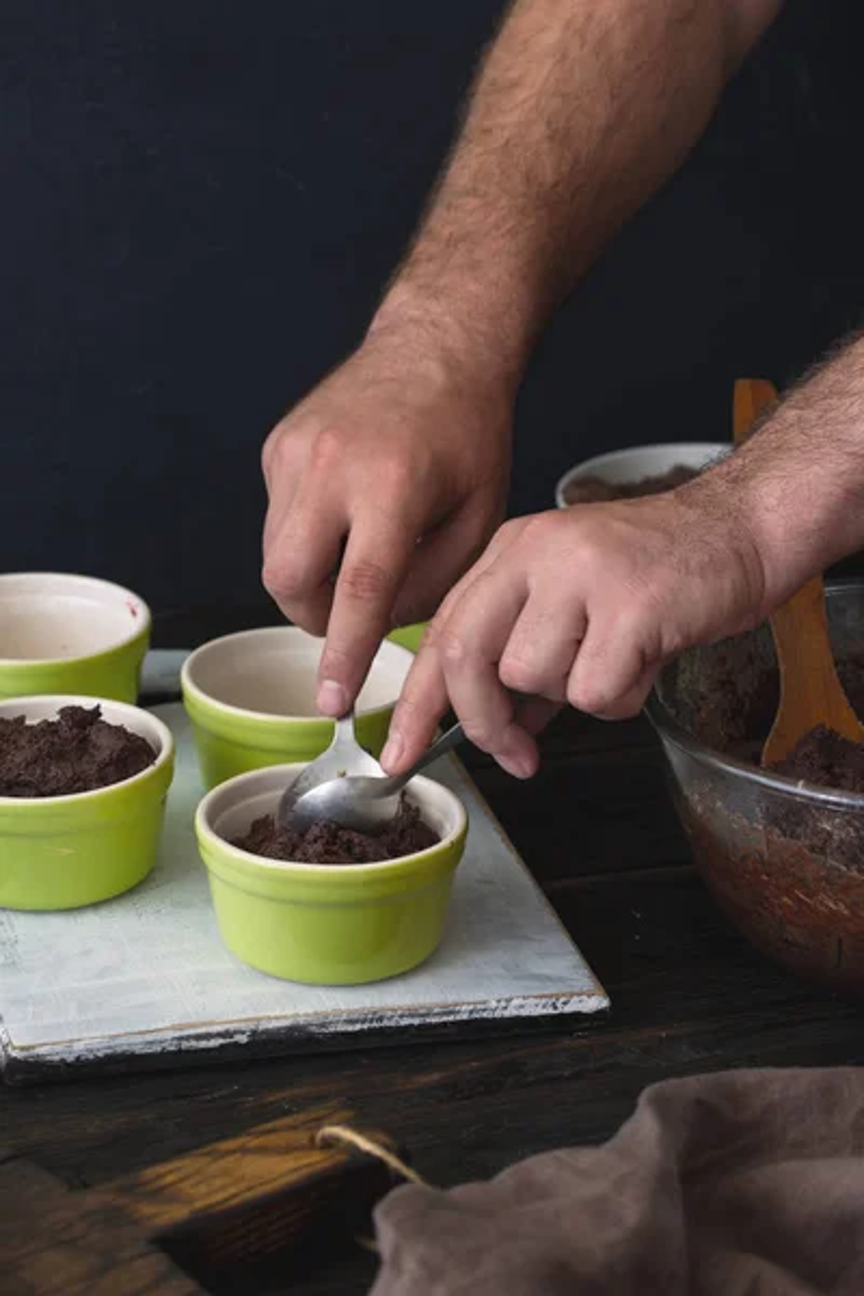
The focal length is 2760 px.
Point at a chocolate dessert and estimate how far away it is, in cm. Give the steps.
Location: (340, 841)
Opposite edges: (234, 845), (437, 837)
Apparent size = sqrt((437 - 234)^2 + (845 - 837)^2) = 203 px
Physical size ≈ 7.3 cm
Distance from the camera = focal length * physical size / apparent size = 2760 * 7.3 / 203 = 99.3 cm
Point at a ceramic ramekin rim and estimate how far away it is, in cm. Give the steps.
Location: (325, 869)
Opposite edges: (195, 828), (461, 839)
Apparent size = sqrt((461 - 195)^2 + (839 - 828)^2) = 266 px
Physical size ≈ 9.2 cm
Distance from the camera = focal length * physical size / apparent size = 2760 * 9.2 / 266 = 95.5 cm
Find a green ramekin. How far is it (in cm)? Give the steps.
Location: (327, 893)
Opposite edges: (208, 871), (446, 910)
Apparent size = sqrt((446 - 208)^2 + (910 - 871)^2) = 241 px
Physical size ≈ 8.5 cm
Distance from the camera = focal length * physical size / apparent size = 2760 * 8.5 / 241 = 97.3 cm
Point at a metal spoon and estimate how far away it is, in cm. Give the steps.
Location: (353, 785)
Opposite edges: (277, 815), (463, 737)
Apparent size = sqrt((463 - 277)^2 + (815 - 737)^2) = 202 px
Physical size ≈ 7.3 cm
Distance from the camera = focal length * physical size / apparent size = 2760 * 7.3 / 202 = 99.7 cm
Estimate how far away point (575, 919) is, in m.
1.03
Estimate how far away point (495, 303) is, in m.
1.12
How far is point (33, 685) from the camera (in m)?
1.12
